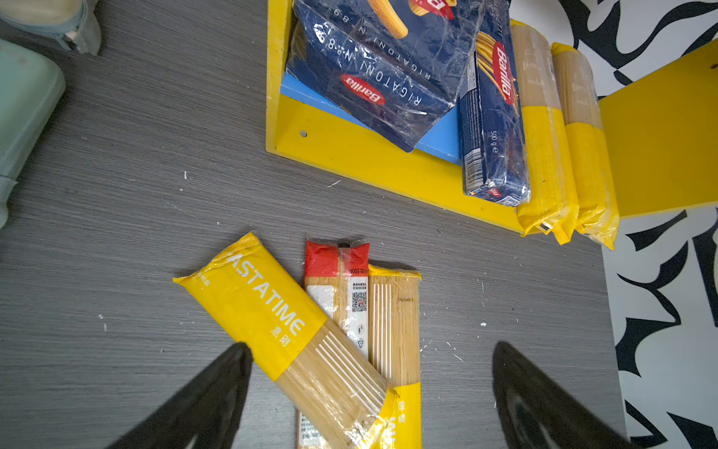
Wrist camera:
The table at pixel column 116, row 233 and the loose bags at pixel column 272, row 311: distance?
Options: 7.3 inches | 14.2 inches
=> 7.3 inches
The spot at column 585, row 187 and the spot at column 640, row 122: distance?
Options: 6.5 inches | 12.5 inches
=> 6.5 inches
The spot at column 374, row 43 and the spot at column 331, row 408: distance?
Options: 13.0 inches | 6.0 inches
=> 13.0 inches
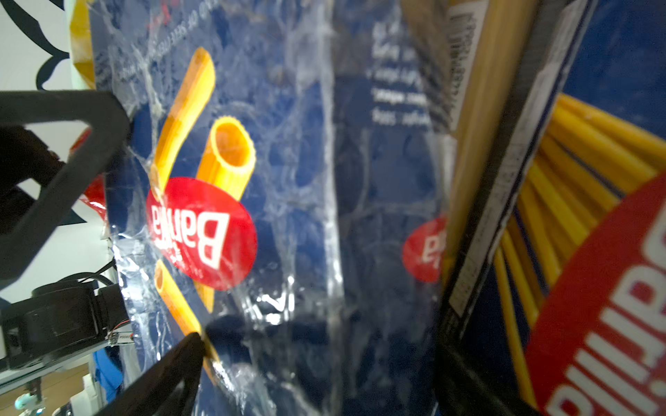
The narrow spaghetti box at pixel column 594, row 162 and the spot at column 52, row 301: distance?
Options: 18.8 inches | 12.2 inches
=> 18.8 inches
The spot at column 243, row 300 and the spot at column 184, row 191: distance?
Options: 1.7 inches | 3.5 inches | 7.2 inches | 14.8 inches
=> 1.7 inches
The spot at column 120, row 244 and the spot at column 229, row 233: distance?
Options: 16.2 inches | 4.2 inches | 8.2 inches | 31.8 inches
=> 4.2 inches
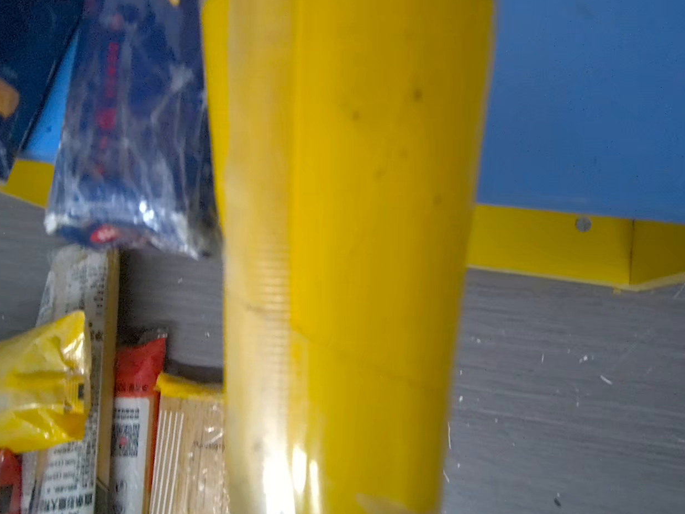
The spot at column 146, row 496 and the narrow Barilla box at pixel column 133, row 116: distance?
Options: 10.6 inches | 79.8 inches | 20.8 inches | 40.7 inches
=> 10.6 inches
The spot at column 92, row 342 and the spot at column 673, row 210: distance?
Options: 9.1 inches | 13.9 inches
=> 13.9 inches
The spot at column 490, row 346 and the spot at column 141, row 30: distance?
Options: 10.4 inches | 23.7 inches | 35.8 inches | 15.7 inches
=> 10.4 inches
